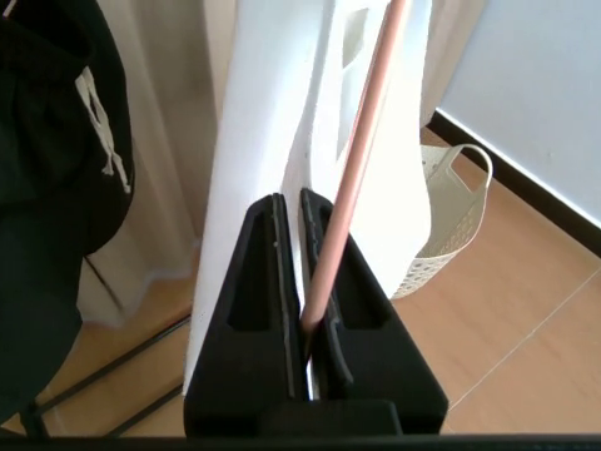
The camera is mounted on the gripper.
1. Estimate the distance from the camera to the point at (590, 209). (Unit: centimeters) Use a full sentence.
The distance from the camera to the point at (590, 209) comes out to 123.8 centimetres.
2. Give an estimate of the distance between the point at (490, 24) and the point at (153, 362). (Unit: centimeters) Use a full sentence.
A string stretched from the point at (490, 24) to the point at (153, 362) would measure 136.1 centimetres.
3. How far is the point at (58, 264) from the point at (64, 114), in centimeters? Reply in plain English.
Straight-line distance, the point at (58, 264) to the point at (64, 114): 16.9 centimetres.
